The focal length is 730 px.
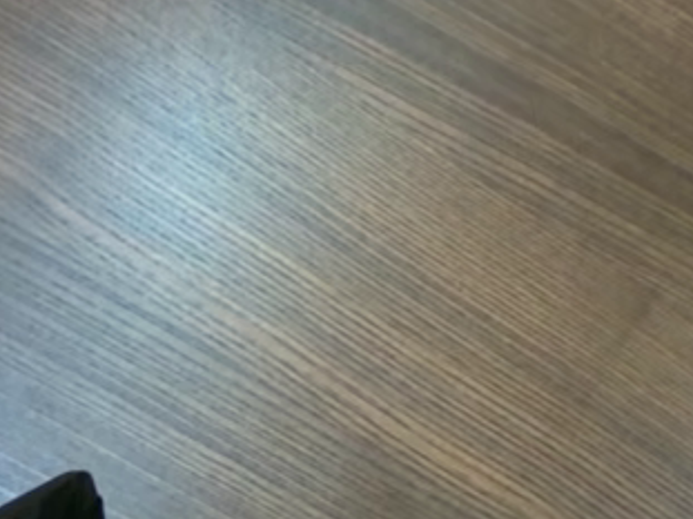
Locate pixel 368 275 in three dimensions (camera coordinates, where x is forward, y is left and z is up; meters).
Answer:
(0.260, -0.009, -0.005)

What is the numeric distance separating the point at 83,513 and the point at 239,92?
193mm

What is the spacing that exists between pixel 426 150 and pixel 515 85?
0.04m

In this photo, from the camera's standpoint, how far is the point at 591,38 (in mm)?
263

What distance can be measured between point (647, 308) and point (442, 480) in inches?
3.83

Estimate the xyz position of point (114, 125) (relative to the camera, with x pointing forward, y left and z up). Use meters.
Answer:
(0.267, 0.079, 0.047)

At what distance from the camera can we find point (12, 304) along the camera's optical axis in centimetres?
26.4

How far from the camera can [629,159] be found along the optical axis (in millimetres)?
259

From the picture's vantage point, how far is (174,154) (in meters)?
0.27

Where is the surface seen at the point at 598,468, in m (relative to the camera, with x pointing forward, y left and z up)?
(0.252, -0.091, -0.076)

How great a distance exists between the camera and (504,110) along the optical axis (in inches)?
10.33

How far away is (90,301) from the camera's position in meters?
0.26

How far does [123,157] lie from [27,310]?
2.41 inches

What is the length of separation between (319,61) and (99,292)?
0.11 meters

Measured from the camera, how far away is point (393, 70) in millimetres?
265

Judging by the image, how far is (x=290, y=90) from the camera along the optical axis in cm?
26.6

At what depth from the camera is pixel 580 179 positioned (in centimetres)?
25.9

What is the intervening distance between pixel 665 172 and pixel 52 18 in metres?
0.23
